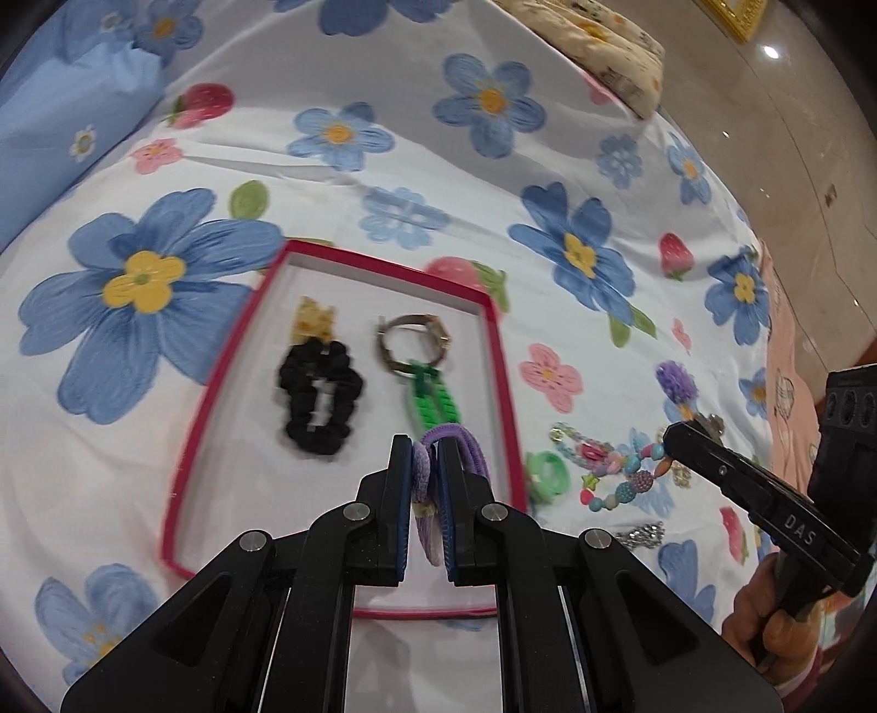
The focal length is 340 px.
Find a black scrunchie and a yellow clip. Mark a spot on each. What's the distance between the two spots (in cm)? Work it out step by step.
Black scrunchie: pixel (321, 401), depth ≈ 22.0 cm
Yellow clip: pixel (314, 321), depth ≈ 24.4 cm
Offset in the image plane ≈ 5.8 cm
Depth offset = 24.4 - 22.0 = 2.4 cm
Total distance = sqrt(offset in the image plane^2 + depth offset^2) = sqrt(5.8^2 + 2.4^2) = 6.3 cm
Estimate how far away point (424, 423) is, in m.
0.236
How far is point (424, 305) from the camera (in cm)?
33.4
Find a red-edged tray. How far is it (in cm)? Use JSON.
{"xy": [496, 340], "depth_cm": 30.3}
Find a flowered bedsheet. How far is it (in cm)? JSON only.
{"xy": [384, 181], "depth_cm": 39.9}
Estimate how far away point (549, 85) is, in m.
0.367
